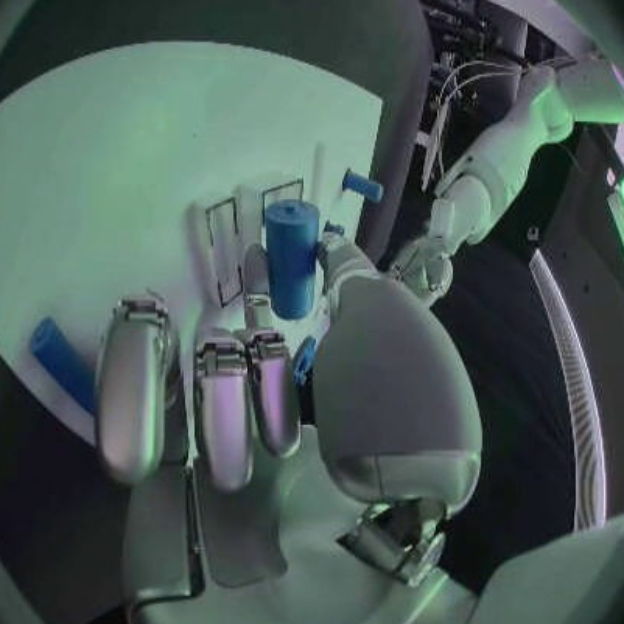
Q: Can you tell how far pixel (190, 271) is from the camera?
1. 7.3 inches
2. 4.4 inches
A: 2.
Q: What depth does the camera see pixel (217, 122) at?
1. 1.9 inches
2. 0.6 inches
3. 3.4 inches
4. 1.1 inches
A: 3.
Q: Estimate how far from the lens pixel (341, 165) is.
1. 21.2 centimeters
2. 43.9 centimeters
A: 1.
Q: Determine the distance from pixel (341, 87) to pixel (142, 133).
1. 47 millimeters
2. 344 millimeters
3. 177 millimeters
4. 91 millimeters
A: 3.
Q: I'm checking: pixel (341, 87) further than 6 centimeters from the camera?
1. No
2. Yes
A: 2.
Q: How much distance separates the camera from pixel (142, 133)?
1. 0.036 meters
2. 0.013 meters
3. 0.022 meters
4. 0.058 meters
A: 4.
